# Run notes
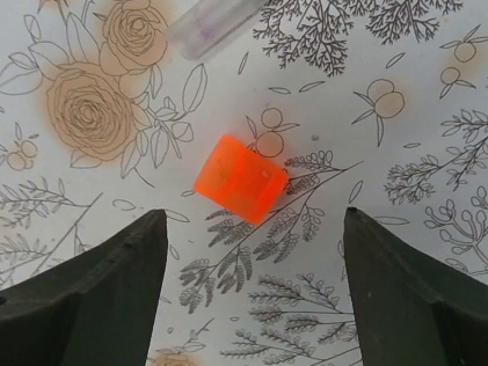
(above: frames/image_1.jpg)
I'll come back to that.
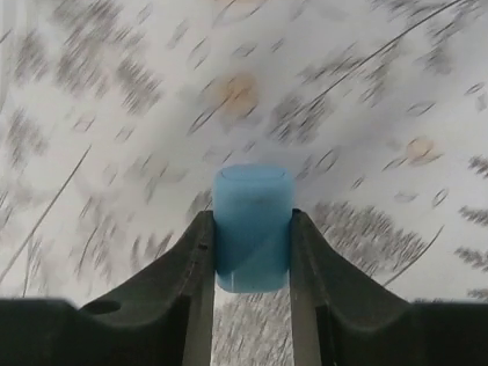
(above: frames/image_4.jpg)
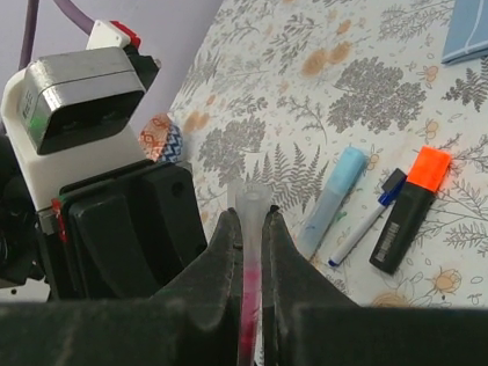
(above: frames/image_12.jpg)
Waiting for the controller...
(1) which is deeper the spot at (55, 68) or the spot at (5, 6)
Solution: spot at (5, 6)
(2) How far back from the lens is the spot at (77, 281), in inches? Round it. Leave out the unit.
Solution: 8
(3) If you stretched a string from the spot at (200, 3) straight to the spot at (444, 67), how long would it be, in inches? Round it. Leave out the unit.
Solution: 24
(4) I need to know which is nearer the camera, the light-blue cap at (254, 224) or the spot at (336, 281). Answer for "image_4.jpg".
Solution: spot at (336, 281)
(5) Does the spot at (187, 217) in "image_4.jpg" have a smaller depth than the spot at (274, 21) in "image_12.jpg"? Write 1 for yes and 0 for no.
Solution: 1
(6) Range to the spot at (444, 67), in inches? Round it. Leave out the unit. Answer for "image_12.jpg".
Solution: 16
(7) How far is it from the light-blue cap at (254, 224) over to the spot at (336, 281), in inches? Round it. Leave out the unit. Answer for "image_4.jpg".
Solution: 2
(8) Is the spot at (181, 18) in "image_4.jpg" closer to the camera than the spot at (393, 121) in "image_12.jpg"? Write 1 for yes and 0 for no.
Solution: 1
